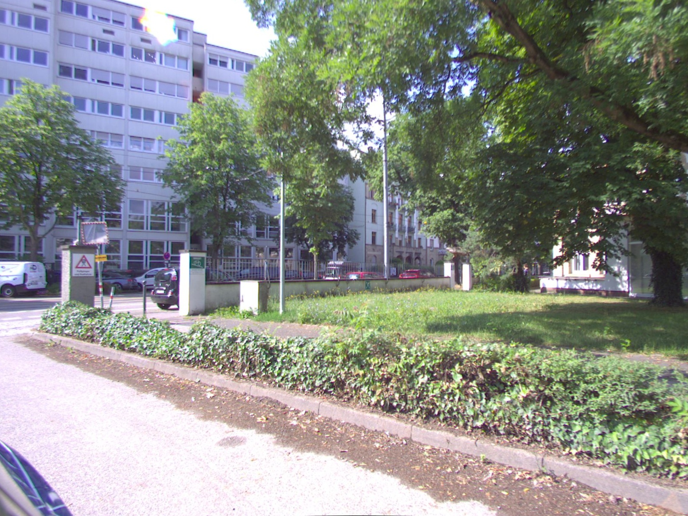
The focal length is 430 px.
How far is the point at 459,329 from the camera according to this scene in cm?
847

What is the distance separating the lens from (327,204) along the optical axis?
22131 mm

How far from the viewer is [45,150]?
79.3 feet

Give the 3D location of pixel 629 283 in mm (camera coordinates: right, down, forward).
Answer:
(13486, 1176, 19682)

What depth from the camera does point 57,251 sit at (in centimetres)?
3765

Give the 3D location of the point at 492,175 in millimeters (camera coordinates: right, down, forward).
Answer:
(4278, -2298, 12126)

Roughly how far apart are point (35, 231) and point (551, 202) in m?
31.9

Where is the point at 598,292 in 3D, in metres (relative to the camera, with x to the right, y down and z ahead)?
(12.94, 1.70, 21.25)

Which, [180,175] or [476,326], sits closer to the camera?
[476,326]

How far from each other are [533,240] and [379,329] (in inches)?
188

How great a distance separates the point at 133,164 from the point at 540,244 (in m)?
38.9

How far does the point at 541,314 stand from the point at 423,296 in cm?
785

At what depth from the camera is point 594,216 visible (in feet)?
39.4

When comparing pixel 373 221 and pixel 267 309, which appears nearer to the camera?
pixel 267 309

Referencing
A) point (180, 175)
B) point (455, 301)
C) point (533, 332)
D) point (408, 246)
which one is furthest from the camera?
point (408, 246)

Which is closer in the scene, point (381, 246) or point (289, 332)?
point (289, 332)

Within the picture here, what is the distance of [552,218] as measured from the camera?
11306mm

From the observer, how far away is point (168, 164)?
4152 centimetres

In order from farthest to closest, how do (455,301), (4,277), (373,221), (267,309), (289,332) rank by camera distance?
(373,221) → (4,277) → (455,301) → (267,309) → (289,332)

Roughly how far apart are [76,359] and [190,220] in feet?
110

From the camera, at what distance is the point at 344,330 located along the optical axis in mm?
9415

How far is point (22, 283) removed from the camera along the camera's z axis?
2353cm

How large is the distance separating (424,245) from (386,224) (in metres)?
13.4
